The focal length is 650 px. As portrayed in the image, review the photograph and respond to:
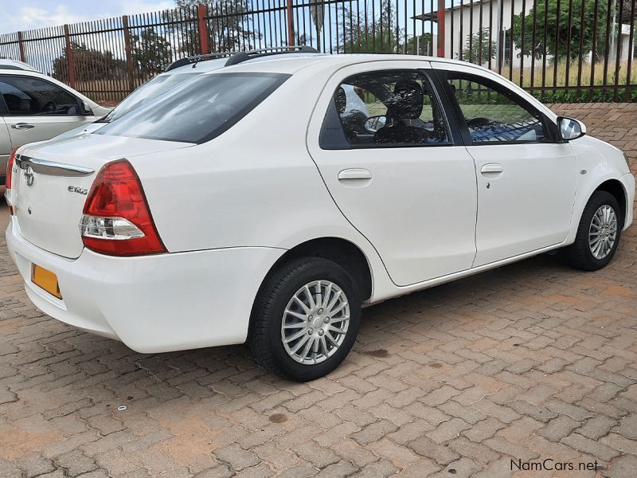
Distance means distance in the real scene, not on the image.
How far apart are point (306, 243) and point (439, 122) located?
1.29 meters

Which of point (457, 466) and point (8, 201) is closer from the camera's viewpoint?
point (457, 466)

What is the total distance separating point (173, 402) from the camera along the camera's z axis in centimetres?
335

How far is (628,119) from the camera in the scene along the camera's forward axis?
331 inches

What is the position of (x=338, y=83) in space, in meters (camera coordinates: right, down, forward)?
(0.11, -0.87, 3.60)

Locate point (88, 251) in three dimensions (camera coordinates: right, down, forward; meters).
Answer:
(-1.06, 0.06, 2.98)

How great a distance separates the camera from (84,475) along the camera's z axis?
2.72 m

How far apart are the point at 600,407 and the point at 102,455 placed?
2377 millimetres

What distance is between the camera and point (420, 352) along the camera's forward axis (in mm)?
3902

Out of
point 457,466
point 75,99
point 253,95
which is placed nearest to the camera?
point 457,466

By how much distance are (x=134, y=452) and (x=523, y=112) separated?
3447mm

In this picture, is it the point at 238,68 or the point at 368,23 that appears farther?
the point at 368,23

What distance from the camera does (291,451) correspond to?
2.87 m

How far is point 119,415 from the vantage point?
3223mm

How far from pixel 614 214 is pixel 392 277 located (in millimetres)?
2627

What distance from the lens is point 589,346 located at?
12.9 feet

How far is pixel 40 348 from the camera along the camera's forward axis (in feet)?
13.4

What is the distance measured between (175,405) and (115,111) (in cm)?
294

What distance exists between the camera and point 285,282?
3246 mm

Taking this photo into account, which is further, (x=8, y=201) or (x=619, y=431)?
(x=8, y=201)

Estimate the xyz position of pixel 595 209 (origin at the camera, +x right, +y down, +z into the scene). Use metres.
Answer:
(2.21, -0.23, 5.16)

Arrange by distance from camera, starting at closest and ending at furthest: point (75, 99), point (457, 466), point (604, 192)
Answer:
point (457, 466) → point (604, 192) → point (75, 99)

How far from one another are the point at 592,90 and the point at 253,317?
25.0 ft
